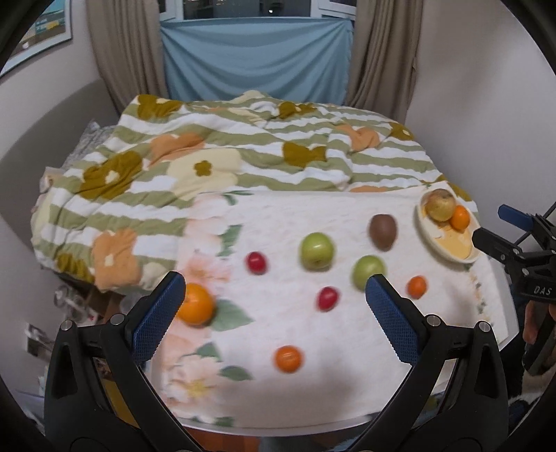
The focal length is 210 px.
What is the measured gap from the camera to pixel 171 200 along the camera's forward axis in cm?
66.1

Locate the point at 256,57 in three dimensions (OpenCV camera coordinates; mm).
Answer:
(-134, -1039, 1162)

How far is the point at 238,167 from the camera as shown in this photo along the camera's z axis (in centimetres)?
74.9

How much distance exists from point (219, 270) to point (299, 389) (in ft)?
0.693

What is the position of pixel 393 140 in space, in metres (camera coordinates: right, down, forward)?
(0.602, -0.371, 0.946)

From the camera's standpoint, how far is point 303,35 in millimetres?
1049

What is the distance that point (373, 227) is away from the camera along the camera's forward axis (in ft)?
1.123

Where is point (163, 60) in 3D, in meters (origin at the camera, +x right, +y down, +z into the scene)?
(-0.794, -1.061, 1.060)

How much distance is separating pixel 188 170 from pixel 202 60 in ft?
3.301

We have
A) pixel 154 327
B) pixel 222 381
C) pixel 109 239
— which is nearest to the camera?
pixel 154 327

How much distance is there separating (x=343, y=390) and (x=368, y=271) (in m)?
0.173

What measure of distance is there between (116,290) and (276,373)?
0.594 m

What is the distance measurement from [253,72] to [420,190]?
1308 millimetres

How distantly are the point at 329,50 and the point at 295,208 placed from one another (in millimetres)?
1353

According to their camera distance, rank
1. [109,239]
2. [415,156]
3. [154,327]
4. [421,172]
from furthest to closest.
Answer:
[415,156], [421,172], [109,239], [154,327]

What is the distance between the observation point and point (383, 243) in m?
0.327

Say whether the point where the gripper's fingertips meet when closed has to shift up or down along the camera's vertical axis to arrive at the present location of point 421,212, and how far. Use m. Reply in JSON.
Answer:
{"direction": "up", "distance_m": 0.034}

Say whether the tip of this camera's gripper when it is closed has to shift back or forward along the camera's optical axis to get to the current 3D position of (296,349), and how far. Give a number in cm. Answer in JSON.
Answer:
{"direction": "forward", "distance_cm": 9.0}

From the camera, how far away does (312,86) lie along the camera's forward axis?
133.9 centimetres

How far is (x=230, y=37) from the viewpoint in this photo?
40.46 inches

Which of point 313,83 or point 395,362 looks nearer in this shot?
point 395,362

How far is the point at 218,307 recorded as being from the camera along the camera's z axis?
0.275 meters

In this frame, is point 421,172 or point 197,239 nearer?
point 197,239

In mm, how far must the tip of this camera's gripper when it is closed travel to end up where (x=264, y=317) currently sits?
178

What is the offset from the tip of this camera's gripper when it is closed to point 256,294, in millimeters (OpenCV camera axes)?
(-29, 83, 161)

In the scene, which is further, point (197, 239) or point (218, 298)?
point (197, 239)

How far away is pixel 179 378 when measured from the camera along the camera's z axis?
20.0 cm
